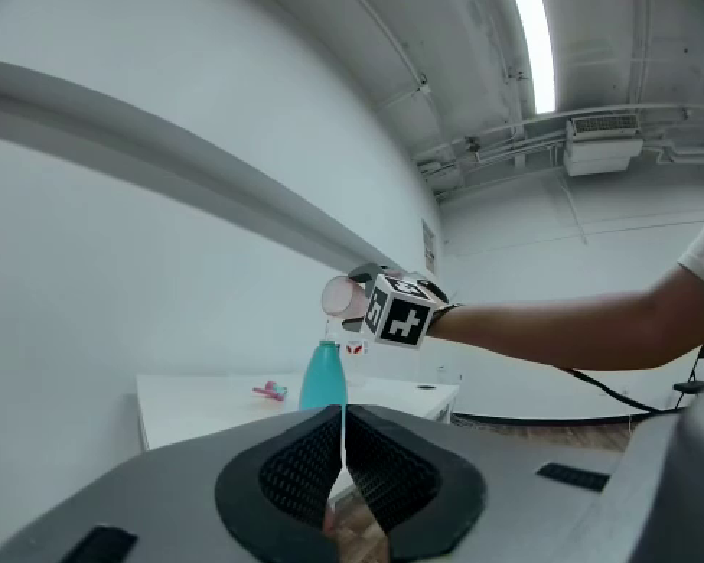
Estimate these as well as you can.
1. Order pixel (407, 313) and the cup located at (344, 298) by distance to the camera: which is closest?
pixel (407, 313)
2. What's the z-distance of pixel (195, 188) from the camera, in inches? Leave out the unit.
25.5
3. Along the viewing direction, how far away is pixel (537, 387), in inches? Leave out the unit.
69.3
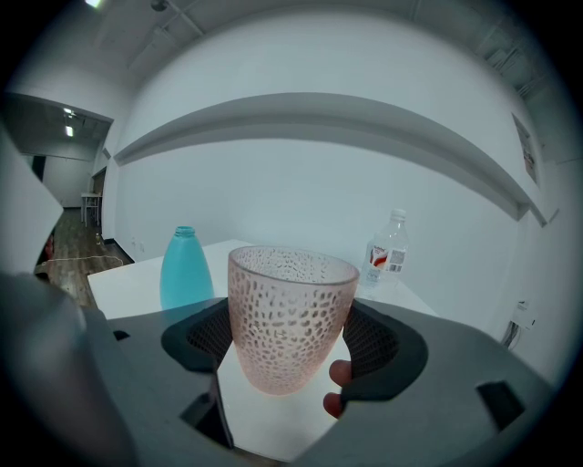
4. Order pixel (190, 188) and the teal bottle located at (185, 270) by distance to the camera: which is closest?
teal bottle located at (185, 270)
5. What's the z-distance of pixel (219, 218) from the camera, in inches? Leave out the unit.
29.5
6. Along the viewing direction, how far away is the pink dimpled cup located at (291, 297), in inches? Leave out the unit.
2.0
